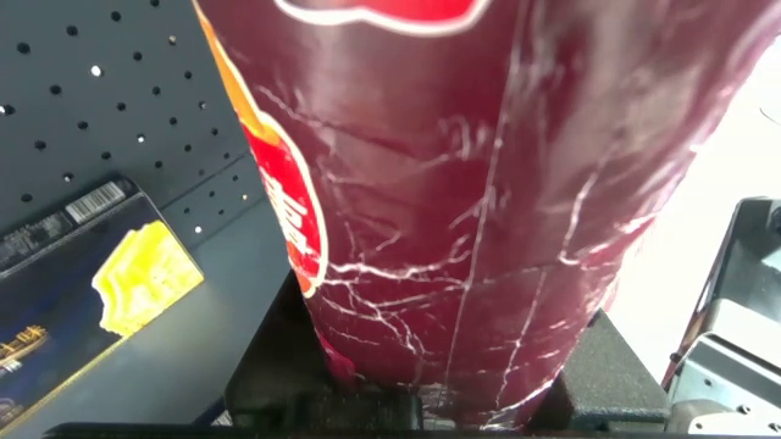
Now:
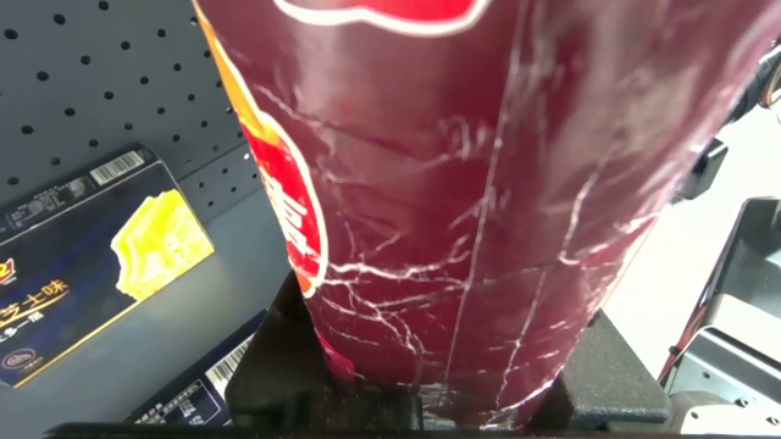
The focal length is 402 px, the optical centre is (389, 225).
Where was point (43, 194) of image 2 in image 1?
[14, 234]
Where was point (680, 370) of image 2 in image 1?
[681, 378]
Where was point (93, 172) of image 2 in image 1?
[69, 207]
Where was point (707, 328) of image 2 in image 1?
[706, 334]
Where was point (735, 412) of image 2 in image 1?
[738, 421]
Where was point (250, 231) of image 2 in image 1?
[240, 254]
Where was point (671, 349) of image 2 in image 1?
[672, 356]
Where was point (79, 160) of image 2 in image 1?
[53, 195]
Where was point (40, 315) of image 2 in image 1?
[17, 363]
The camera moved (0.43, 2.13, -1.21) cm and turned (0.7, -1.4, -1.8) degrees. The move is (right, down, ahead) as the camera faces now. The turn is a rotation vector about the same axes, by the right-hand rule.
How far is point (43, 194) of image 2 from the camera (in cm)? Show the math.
Same point in image 1: (14, 234)
Lens distortion: small
Corrected for the turn = (14, 234) rotated by (-0.7, 1.4, 1.8) degrees = (32, 227)
Shift in y = 227 - 194 = 33 px
Pixels from centre = 227 - 225 = 2 px
Depth = (focal length * move down - pixels from centre * move ahead) / shift = (402 * 2.13 - 2 * (-1.21)) / 33 = (856.26 - (-2.42)) / 33 = 858.68 / 33 = 26.0 cm
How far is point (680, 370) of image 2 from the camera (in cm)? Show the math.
Same point in image 1: (681, 378)
Lens distortion: small
Corrected for the turn = (681, 378) rotated by (-0.7, 1.4, 1.8) degrees = (693, 396)
Shift in y = 396 - 370 = 26 px
Pixels from centre = 396 - 225 = 171 px
Depth = (focal length * move down - pixels from centre * move ahead) / shift = (402 * 2.13 - 171 * (-1.21)) / 26 = (856.26 - (-206.91)) / 26 = 1063.17 / 26 = 40.9 cm
